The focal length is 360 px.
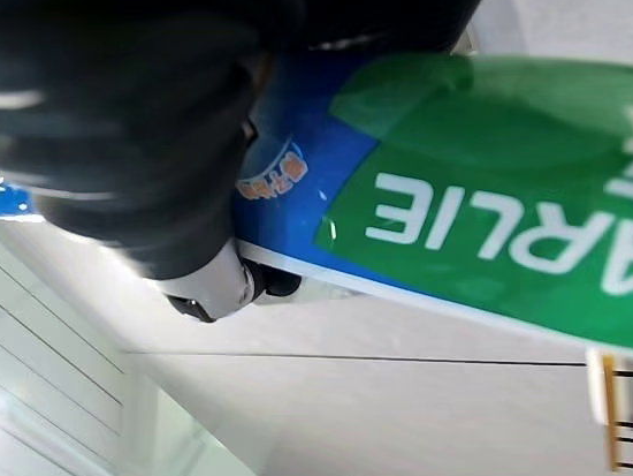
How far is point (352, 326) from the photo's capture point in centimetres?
78.0

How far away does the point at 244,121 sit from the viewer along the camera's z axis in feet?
0.255

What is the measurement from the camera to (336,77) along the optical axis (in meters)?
0.104

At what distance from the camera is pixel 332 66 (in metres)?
0.106

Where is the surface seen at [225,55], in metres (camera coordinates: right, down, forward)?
(-0.016, -0.031, 0.063)

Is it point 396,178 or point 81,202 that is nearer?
point 81,202

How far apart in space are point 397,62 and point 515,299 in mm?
69

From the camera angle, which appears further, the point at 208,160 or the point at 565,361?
the point at 565,361

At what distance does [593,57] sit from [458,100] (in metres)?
0.393

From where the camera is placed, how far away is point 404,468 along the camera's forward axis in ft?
3.601

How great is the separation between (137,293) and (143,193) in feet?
3.859

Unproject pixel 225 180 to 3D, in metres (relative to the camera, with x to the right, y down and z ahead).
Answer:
(-0.019, -0.012, 0.073)

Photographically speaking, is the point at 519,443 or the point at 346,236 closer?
the point at 346,236

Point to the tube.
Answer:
(493, 197)

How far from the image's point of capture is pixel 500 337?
63.6cm

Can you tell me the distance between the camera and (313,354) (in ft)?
2.994

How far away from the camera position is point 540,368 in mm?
641
